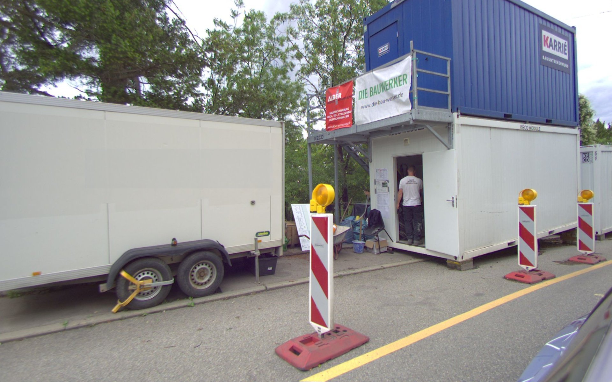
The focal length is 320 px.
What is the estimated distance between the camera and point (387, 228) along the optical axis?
784 centimetres

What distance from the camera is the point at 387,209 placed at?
25.6ft

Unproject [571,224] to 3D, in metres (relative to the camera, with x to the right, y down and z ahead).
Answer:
(7.50, 1.00, 8.79)

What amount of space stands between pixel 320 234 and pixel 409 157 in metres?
3.73

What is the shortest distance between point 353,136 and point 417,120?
2419 mm

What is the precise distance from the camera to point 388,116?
240 inches

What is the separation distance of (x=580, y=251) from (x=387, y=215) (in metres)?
4.55

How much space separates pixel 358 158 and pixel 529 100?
437cm

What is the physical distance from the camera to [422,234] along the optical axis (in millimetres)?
7122

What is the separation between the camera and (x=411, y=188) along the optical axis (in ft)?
23.3

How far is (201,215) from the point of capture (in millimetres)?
4601

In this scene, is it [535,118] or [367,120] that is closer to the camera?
[367,120]

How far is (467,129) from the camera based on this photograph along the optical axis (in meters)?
6.34

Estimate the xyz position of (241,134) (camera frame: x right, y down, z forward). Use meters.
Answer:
(-0.94, -0.79, 4.91)

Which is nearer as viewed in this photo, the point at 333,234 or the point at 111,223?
the point at 111,223

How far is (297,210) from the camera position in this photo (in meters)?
7.81

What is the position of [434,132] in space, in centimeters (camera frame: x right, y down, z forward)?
(257, -102, 613)

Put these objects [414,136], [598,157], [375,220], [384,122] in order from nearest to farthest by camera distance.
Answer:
[384,122] < [414,136] < [375,220] < [598,157]

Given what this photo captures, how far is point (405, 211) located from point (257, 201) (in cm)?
377

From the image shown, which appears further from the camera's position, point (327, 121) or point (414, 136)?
point (327, 121)

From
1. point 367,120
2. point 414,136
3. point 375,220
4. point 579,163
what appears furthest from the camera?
point 579,163

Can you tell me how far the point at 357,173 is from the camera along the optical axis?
14.0m

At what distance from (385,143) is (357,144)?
2.22ft
